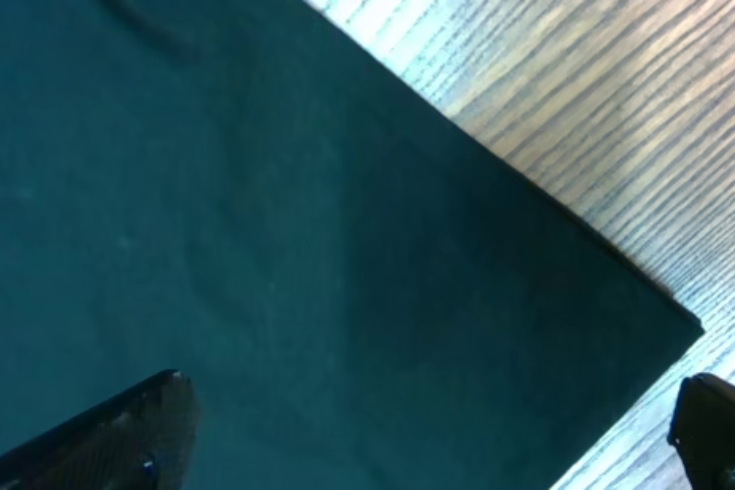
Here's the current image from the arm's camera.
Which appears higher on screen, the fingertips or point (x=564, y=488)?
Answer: In the picture, the fingertips appear higher than point (x=564, y=488).
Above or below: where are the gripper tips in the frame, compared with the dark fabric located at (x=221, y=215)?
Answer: The gripper tips appear below the dark fabric located at (x=221, y=215) in the frame.
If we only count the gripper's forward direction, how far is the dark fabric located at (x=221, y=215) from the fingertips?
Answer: 0.132m or so.
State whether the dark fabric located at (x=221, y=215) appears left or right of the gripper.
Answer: Left for the dark fabric located at (x=221, y=215).
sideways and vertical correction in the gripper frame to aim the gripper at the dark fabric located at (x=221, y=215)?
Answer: Move 0.094m to the left and 0.024m down.
